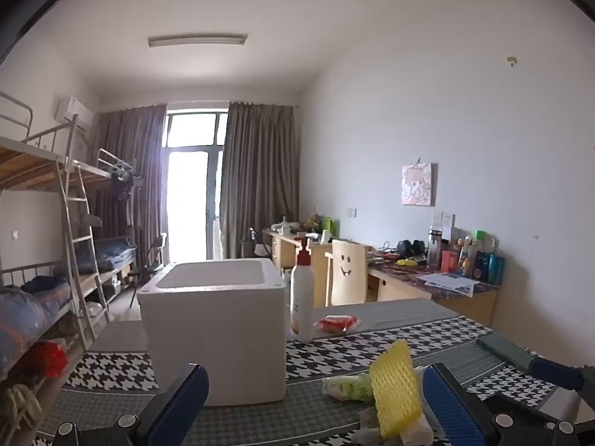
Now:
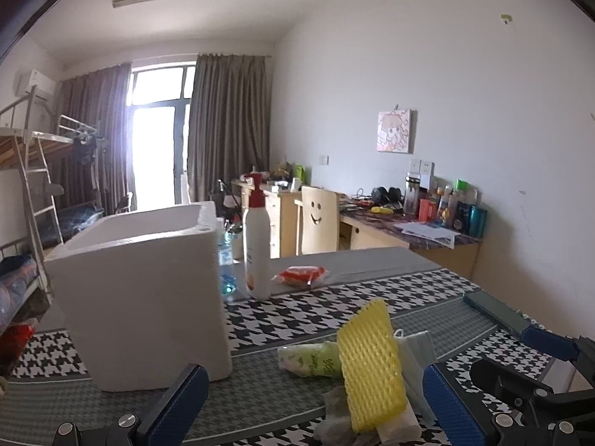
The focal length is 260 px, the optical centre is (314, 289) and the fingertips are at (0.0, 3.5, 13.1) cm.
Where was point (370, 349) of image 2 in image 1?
[395, 375]
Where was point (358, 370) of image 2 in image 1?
[386, 391]
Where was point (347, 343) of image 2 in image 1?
[378, 372]
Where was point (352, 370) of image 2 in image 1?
[382, 392]
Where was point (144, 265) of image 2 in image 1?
[226, 309]
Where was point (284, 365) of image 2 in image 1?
[327, 391]
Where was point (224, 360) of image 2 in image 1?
[280, 385]
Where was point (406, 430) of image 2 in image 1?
[422, 433]
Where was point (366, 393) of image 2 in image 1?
[392, 406]
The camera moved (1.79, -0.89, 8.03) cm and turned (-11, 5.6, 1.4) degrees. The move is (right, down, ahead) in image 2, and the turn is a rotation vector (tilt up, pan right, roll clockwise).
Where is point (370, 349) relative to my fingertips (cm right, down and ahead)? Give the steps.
In image 1: (395, 375)
Lens distortion: too large to triangulate
Depth by eye ≈ 19.5 cm
Right of the camera ≈ 4.3 cm
Down from the camera ≈ 4.7 cm
Offset = (right, down, depth) − fingertips = (4.3, 4.7, 19.5) − (0.0, 3.5, 13.1) = (4.3, 1.2, 6.4) cm
If I closed now, would that point be between the fingertips? no
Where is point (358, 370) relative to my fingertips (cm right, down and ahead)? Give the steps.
In image 1: (386, 391)
Lens distortion: too large to triangulate
Depth by eye ≈ 20.3 cm
Right of the camera ≈ 3.6 cm
Down from the camera ≈ 6.6 cm
Offset = (right, down, depth) − fingertips = (3.6, 6.6, 20.3) − (0.0, 3.5, 13.1) = (3.6, 3.1, 7.2) cm
If I closed now, would that point be between the fingertips? no
